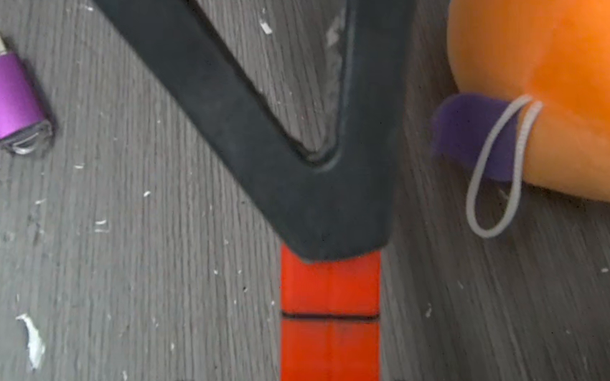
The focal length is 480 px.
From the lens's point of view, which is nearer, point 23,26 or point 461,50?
point 461,50

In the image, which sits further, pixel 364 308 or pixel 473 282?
pixel 473 282

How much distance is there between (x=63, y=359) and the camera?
152mm

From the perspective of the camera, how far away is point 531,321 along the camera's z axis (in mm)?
173

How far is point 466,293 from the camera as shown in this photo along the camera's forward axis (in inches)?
6.81

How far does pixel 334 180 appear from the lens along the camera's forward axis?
0.07 meters

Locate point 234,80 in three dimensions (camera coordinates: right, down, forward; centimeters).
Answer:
(-1.0, -1.5, 6.6)

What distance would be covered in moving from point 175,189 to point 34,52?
0.08 metres

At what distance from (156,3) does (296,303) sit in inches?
1.88

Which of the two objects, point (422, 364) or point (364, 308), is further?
point (422, 364)

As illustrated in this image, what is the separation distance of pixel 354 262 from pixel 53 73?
0.508ft

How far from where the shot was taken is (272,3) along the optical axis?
203 millimetres

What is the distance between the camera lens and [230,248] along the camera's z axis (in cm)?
16.8

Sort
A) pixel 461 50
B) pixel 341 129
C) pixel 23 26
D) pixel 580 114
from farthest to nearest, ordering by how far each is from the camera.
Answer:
pixel 23 26 → pixel 461 50 → pixel 580 114 → pixel 341 129

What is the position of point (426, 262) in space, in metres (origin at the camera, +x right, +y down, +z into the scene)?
(0.042, 0.023, 0.175)

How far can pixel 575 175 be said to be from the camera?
5.55 inches

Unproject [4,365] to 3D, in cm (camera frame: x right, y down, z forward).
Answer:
(-8.9, 4.8, 14.9)

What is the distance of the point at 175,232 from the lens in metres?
0.17

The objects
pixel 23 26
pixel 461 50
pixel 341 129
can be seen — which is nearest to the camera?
pixel 341 129

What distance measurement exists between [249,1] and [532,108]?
4.88 inches

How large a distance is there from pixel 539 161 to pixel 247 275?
0.10m

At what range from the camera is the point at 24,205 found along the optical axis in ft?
0.54

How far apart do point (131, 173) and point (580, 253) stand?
0.17m
